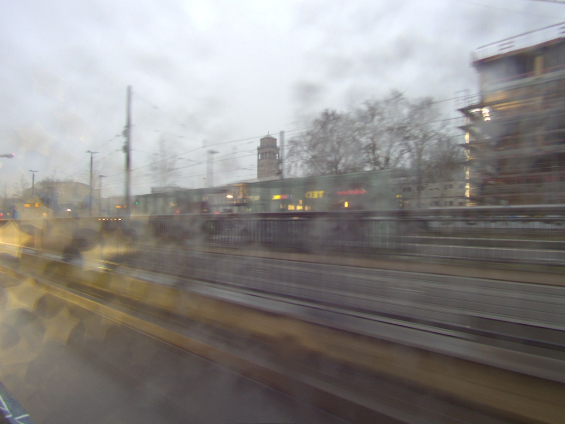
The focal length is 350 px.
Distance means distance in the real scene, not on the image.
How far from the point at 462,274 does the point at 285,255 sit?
16.6 ft

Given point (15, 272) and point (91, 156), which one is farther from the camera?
point (91, 156)

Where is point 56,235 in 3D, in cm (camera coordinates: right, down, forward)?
(-570, 58, 871)

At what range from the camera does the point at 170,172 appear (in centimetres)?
1872

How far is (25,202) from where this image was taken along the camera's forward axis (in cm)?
3878

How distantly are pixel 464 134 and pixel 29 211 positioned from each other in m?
55.3

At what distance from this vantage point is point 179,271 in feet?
49.1

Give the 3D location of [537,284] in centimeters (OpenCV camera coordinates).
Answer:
(491, 137, 694)

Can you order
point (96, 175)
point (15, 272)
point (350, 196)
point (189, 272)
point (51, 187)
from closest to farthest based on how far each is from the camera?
point (15, 272), point (350, 196), point (189, 272), point (96, 175), point (51, 187)

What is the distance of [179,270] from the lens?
48.9 ft

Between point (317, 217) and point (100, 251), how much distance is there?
697 cm

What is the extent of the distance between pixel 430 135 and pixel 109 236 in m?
64.3

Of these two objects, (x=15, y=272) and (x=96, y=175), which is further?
(x=96, y=175)

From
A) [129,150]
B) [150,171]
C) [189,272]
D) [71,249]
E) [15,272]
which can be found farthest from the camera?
[129,150]

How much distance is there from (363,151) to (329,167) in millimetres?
4631

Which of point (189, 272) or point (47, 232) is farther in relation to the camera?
point (189, 272)

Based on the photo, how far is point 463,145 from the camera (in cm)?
4090

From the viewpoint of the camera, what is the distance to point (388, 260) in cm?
893

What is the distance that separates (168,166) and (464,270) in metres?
16.1

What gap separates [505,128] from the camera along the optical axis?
134ft

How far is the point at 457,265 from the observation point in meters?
7.91

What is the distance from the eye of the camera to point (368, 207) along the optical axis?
12146 mm

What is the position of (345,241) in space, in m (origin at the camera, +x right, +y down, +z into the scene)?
(2.25, 1.04, 12.69)
